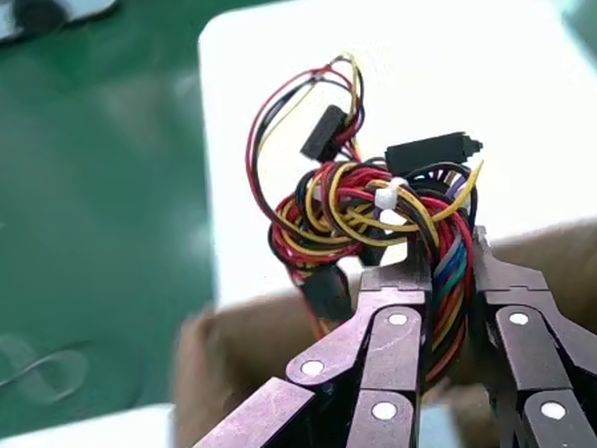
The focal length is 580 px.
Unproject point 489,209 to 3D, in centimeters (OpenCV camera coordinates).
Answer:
(22.8, -1.8, 66.6)

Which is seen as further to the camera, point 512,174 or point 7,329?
point 7,329

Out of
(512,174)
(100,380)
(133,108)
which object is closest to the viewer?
(512,174)

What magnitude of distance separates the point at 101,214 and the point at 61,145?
348mm

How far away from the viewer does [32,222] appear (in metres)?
1.727

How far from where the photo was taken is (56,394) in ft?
4.513

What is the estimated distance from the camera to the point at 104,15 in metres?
2.362

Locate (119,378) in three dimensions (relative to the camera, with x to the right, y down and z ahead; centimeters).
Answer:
(-38.9, 34.4, 137.0)

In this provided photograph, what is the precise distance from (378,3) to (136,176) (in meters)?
1.013

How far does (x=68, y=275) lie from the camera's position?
1586 millimetres

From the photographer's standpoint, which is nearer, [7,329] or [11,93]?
[7,329]

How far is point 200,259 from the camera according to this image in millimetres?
1544

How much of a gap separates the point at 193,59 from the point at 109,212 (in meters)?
0.686

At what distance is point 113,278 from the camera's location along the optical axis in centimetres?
155.6

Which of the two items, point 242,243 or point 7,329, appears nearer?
point 242,243

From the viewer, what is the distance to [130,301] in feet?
4.928

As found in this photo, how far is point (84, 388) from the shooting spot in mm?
1368

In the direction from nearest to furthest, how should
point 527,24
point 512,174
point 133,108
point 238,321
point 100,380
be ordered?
point 238,321
point 512,174
point 527,24
point 100,380
point 133,108

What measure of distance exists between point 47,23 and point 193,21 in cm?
50.6

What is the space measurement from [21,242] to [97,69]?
73.7 cm

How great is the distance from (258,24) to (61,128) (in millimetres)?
1172

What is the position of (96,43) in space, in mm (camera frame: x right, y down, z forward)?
(-701, -643, 2247)

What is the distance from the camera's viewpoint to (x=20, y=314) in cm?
153.4
